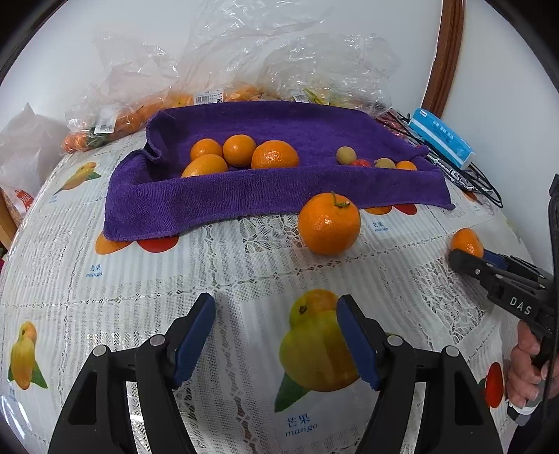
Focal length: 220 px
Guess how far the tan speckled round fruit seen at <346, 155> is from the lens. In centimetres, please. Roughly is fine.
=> About 22 centimetres.
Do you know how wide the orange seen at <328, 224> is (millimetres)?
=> About 42 millimetres.
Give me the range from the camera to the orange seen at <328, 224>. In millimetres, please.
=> About 129 millimetres.
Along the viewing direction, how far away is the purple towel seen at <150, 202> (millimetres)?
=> About 129 millimetres.
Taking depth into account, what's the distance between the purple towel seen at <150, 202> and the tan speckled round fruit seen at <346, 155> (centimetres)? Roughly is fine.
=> About 20 centimetres.
